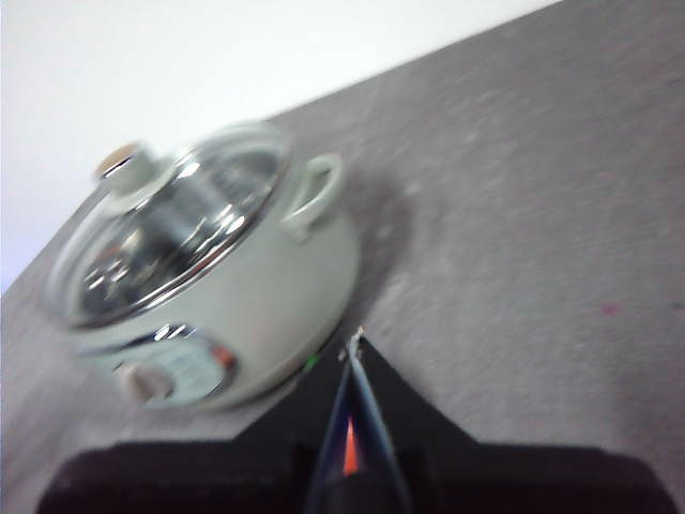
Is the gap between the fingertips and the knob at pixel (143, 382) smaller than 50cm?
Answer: yes
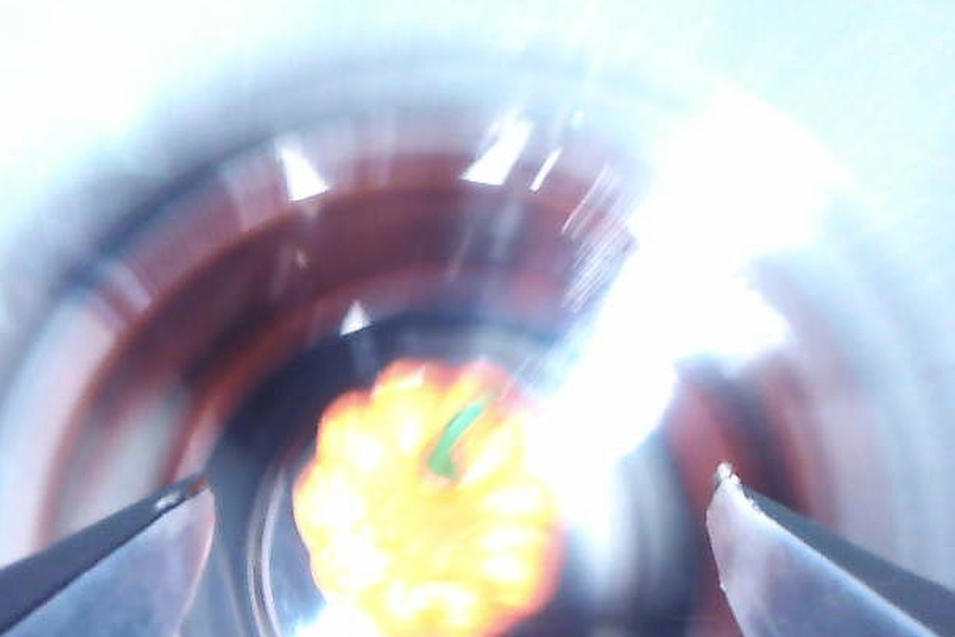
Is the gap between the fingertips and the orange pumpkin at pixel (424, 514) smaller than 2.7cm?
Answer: no
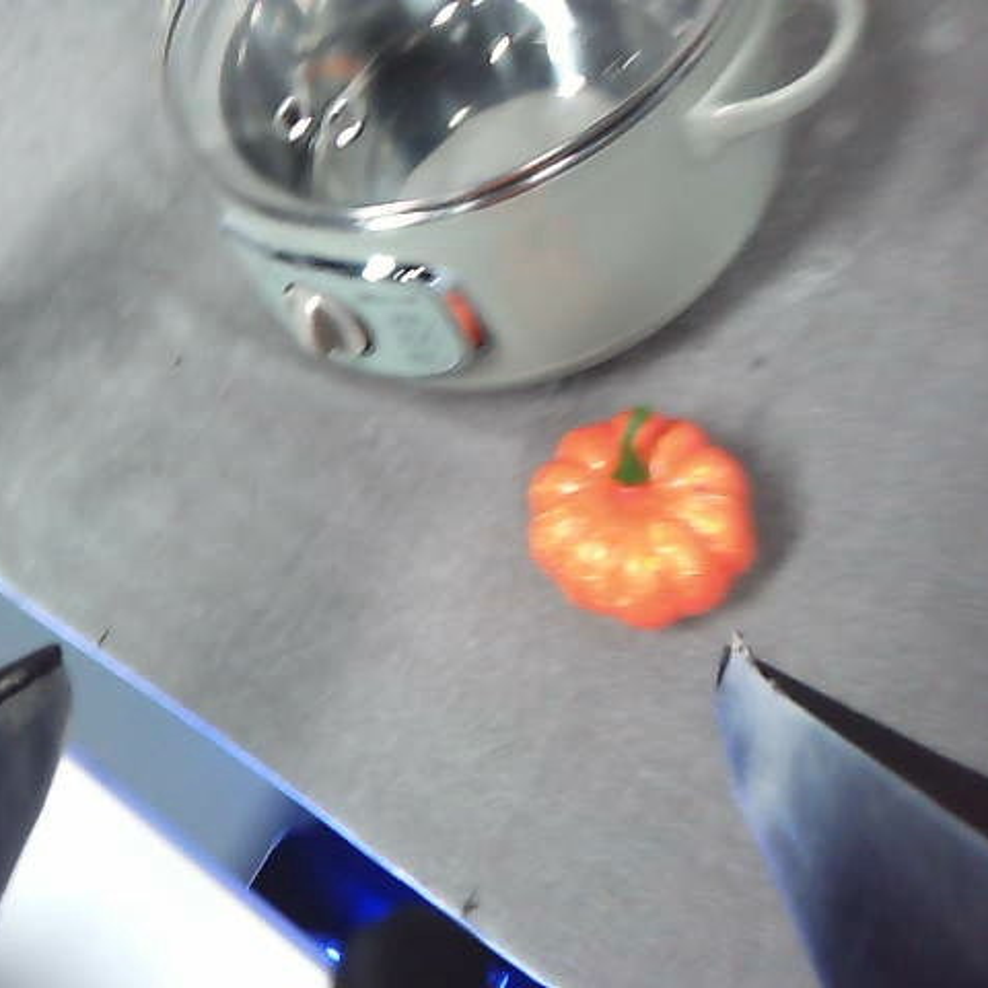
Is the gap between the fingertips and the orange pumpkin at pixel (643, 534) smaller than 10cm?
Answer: no
